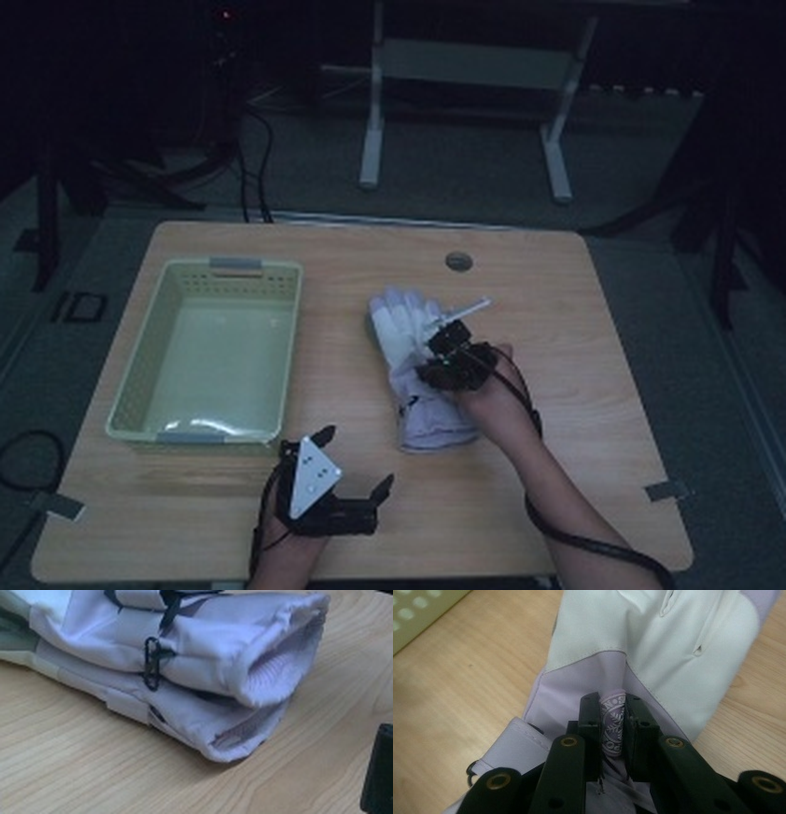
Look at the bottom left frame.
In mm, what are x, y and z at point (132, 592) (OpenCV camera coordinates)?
(-33, -56, 194)

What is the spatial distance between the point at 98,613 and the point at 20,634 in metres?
0.066

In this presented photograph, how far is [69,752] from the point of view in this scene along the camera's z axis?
18.3 centimetres

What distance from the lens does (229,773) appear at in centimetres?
18.5

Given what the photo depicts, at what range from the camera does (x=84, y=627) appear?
21.1 cm

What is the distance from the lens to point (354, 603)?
0.410 m

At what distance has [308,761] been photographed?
199 millimetres

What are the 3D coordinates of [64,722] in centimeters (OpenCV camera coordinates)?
(-7.3, 1.1, 20.2)

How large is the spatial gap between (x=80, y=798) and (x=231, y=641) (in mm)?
96

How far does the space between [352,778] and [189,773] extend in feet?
0.259

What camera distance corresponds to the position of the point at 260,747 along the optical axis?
20.4cm

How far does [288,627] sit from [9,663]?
0.184 meters

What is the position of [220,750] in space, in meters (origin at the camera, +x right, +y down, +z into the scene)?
(0.011, 0.023, 0.178)

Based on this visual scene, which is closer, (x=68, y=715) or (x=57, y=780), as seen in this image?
(x=57, y=780)

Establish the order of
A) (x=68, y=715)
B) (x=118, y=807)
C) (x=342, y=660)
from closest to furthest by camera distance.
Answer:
(x=118, y=807)
(x=68, y=715)
(x=342, y=660)

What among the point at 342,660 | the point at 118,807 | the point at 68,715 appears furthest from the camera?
the point at 342,660

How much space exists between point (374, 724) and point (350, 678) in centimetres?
5.4

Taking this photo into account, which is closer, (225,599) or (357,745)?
(225,599)

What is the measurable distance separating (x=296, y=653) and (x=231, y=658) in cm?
5.6

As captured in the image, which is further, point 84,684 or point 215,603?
point 84,684

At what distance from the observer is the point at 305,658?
217 mm

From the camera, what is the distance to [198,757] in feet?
0.629

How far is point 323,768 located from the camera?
196mm
